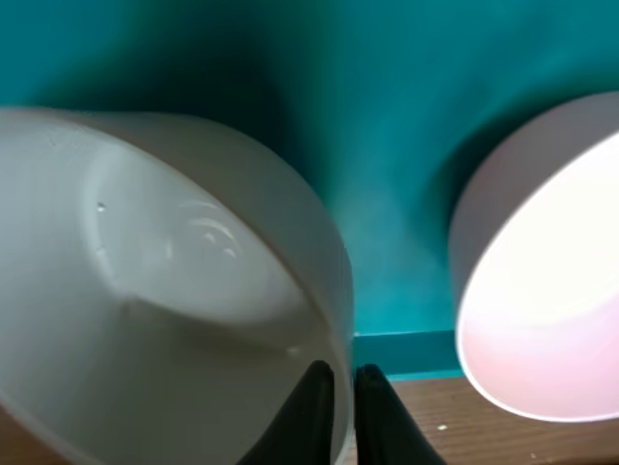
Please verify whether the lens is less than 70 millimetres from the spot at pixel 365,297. no
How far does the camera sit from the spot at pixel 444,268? 167 millimetres
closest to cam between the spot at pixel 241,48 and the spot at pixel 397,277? the spot at pixel 241,48
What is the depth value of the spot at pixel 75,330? 145 millimetres
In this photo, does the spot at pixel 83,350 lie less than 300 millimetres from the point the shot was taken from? yes
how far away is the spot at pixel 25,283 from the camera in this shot 133 millimetres
